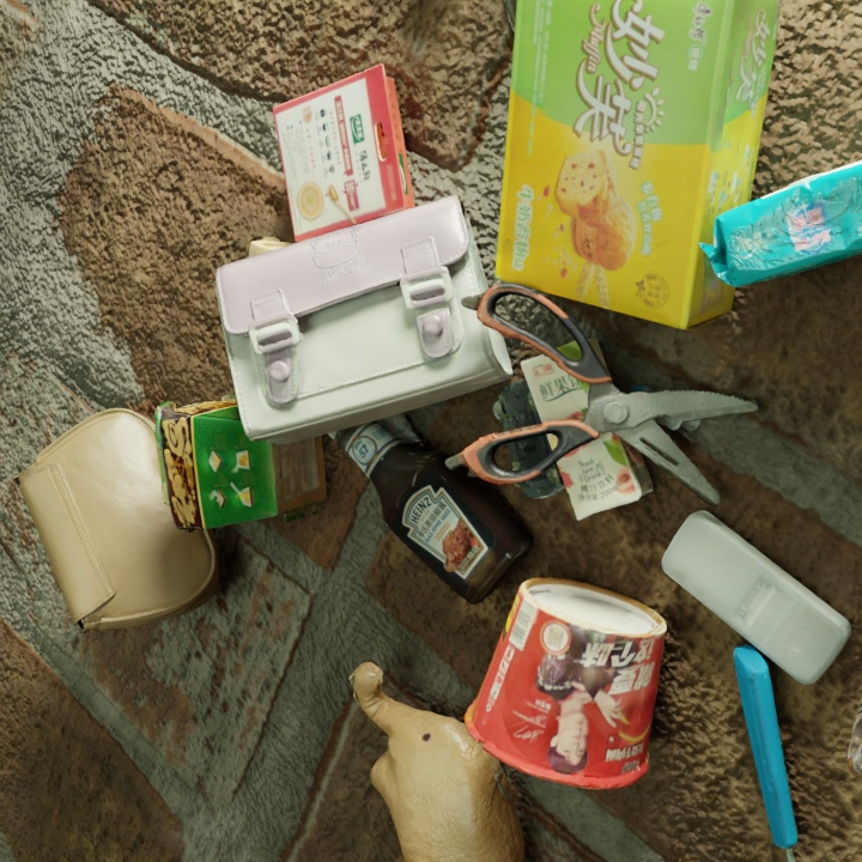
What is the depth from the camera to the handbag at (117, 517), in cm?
104.5
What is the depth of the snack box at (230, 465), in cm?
96.1
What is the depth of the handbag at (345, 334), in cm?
82.5
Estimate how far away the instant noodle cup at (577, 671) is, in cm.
78.4
